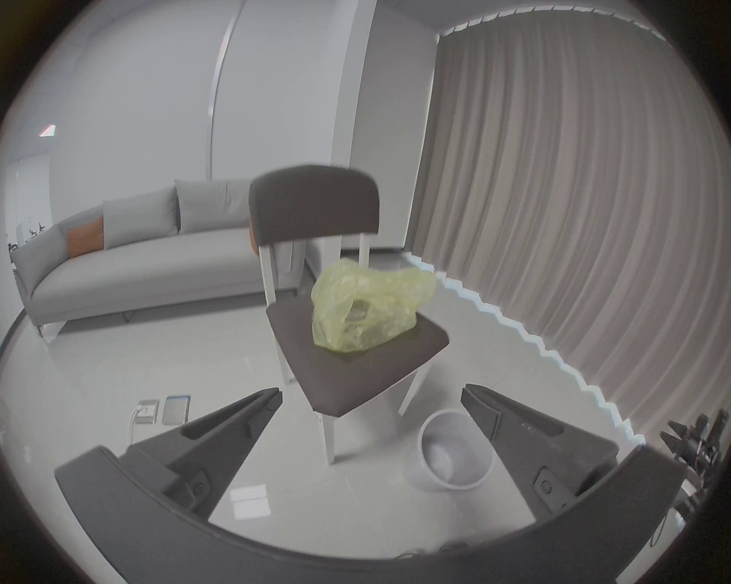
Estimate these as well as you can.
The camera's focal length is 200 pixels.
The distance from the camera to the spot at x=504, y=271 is 135cm.
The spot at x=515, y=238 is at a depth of 122cm.
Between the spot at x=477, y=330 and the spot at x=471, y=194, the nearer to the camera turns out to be the spot at x=477, y=330.
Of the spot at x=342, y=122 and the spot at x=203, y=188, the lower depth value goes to the spot at x=342, y=122.
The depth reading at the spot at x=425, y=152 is 182cm.
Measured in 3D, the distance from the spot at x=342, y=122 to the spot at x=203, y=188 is 103cm.
